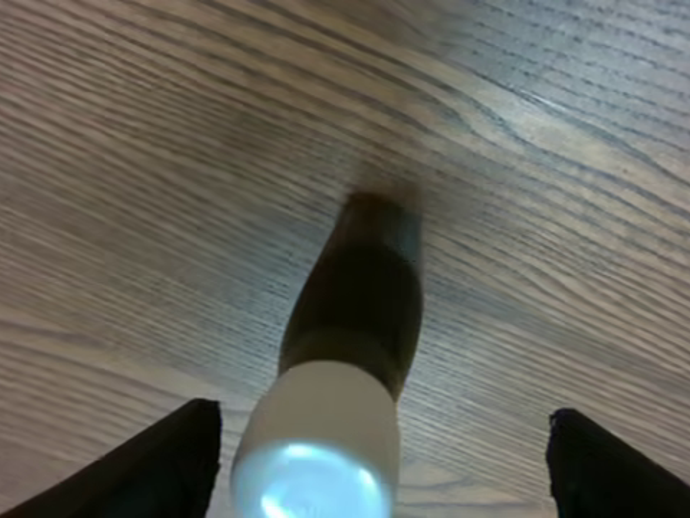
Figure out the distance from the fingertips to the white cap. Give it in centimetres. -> 2.3 centimeters.
